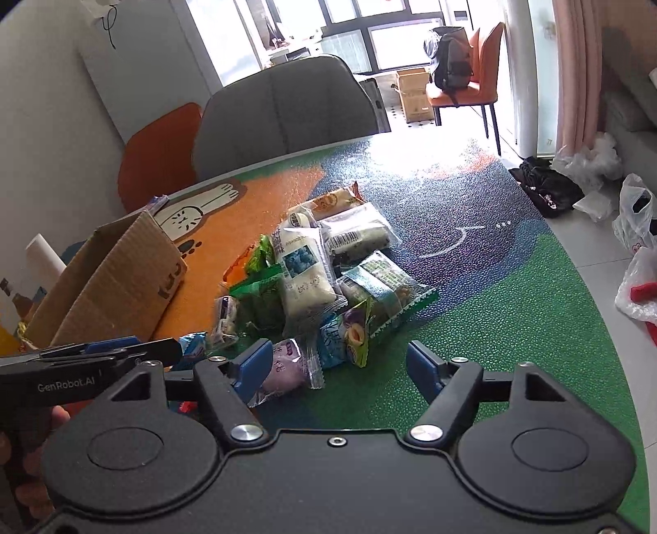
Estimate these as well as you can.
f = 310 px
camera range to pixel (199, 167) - 69.3 cm
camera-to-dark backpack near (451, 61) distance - 136.2 cm
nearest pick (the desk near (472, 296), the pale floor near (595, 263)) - the desk
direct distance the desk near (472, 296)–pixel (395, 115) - 276.2 cm
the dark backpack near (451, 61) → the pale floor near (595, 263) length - 130.8 cm
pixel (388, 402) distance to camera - 19.3 cm
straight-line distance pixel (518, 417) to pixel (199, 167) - 80.5 cm
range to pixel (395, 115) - 253.7 cm
